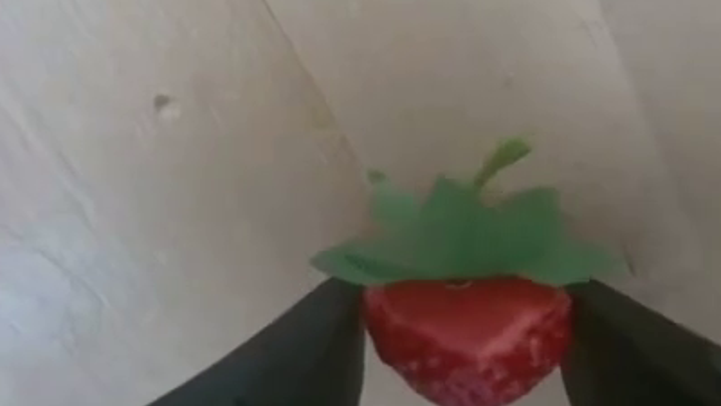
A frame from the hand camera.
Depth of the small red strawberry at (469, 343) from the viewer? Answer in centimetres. 8.1 cm.
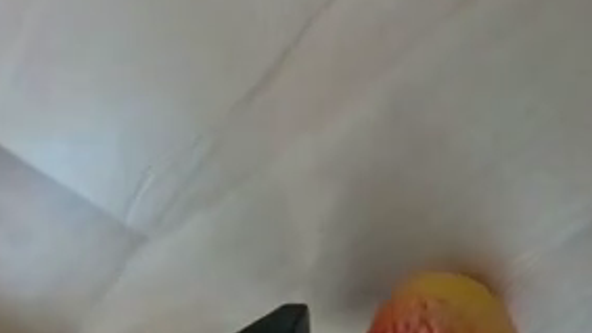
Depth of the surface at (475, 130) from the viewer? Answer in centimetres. 8.7 cm.
